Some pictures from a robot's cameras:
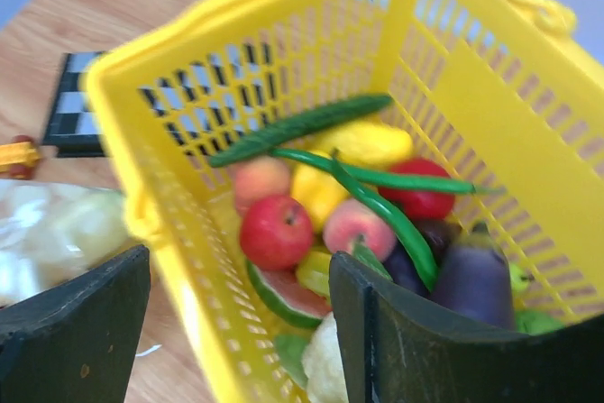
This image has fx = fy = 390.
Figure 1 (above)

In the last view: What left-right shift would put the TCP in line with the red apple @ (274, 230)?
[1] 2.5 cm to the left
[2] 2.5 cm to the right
[2]
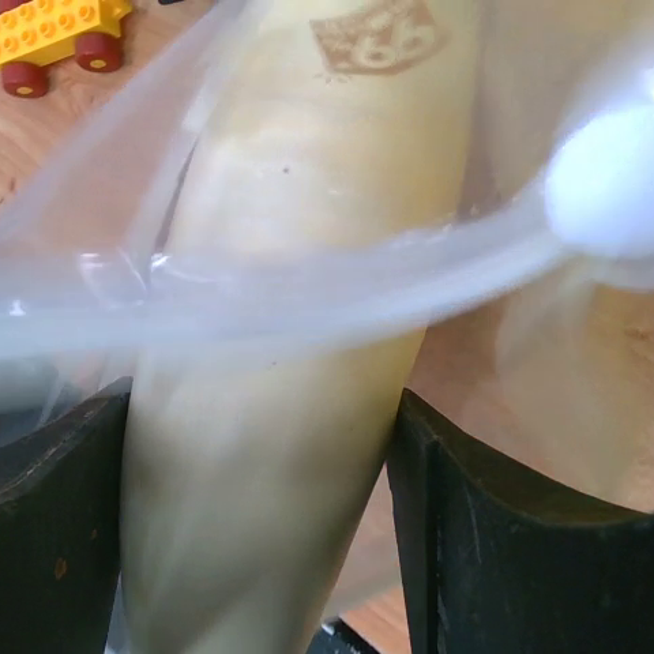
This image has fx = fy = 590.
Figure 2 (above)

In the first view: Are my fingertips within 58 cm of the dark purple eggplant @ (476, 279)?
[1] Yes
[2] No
[1]
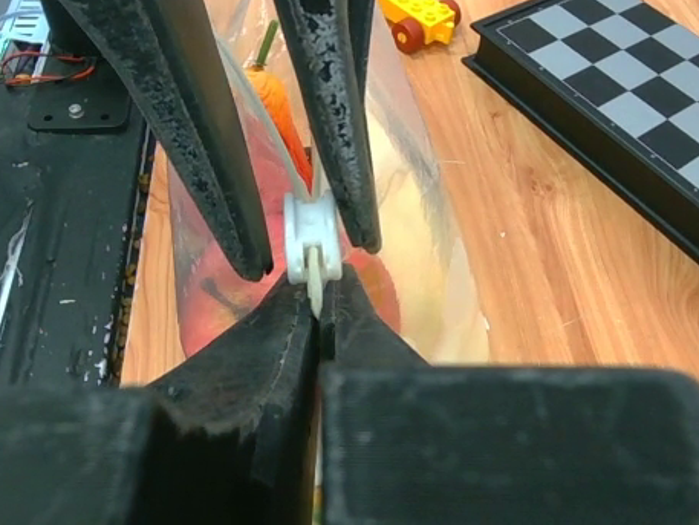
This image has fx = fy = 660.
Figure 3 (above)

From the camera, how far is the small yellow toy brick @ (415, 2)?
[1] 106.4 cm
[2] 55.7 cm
[2]
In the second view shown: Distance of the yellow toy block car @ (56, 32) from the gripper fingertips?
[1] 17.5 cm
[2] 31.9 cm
[2]
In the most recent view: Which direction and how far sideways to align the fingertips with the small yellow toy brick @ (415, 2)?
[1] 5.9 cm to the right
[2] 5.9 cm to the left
[1]
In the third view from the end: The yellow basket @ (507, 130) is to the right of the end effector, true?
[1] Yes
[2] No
[1]
